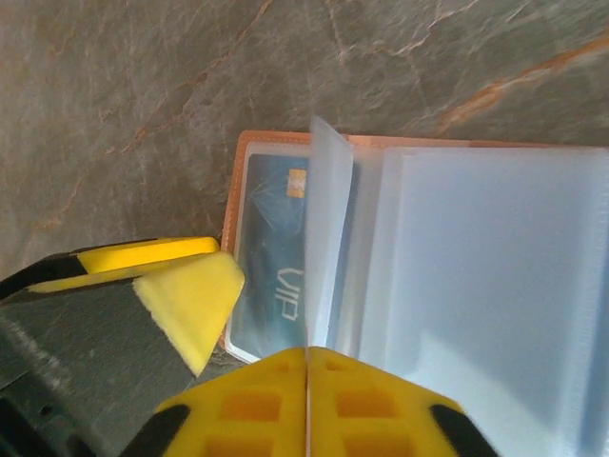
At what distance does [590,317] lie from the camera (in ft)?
0.288

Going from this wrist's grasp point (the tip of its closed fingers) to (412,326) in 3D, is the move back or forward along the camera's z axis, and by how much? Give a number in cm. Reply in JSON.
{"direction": "forward", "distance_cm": 2.2}

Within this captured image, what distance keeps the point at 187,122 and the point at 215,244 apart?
0.235ft

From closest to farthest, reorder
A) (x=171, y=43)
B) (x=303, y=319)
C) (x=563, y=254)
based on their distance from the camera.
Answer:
(x=563, y=254) < (x=303, y=319) < (x=171, y=43)

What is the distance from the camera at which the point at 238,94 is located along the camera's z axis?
0.584 feet

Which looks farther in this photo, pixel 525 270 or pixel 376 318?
pixel 376 318

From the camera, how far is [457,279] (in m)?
0.106

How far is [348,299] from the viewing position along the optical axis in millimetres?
130

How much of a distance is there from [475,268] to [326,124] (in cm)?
7.7

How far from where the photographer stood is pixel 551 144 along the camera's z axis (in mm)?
101

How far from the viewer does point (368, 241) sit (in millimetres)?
124

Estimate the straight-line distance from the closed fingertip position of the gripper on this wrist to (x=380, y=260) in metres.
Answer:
0.043

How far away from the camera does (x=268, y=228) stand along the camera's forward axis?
0.497 ft

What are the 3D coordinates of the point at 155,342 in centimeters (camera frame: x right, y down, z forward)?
(-4.5, 3.4, 10.8)

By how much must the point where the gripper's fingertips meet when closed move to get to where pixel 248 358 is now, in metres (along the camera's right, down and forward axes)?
(-0.026, 0.022, 0.066)

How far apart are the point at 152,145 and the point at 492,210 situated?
19.6 cm

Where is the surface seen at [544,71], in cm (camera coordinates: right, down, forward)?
(6.5, -4.2, 10.2)

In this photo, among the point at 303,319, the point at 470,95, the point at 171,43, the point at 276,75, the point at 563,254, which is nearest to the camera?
the point at 563,254

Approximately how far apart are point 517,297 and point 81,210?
306 millimetres

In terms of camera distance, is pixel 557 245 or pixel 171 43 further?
pixel 171 43

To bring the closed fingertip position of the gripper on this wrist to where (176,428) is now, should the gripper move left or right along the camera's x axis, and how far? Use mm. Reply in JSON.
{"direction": "left", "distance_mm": 21}

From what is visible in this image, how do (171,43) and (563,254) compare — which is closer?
(563,254)

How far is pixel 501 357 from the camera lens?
0.327ft

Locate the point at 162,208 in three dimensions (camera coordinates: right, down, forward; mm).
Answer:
(-86, -10, 220)

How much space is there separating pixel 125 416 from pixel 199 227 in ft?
0.350

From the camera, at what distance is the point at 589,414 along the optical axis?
0.089 meters

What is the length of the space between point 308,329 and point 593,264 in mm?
87
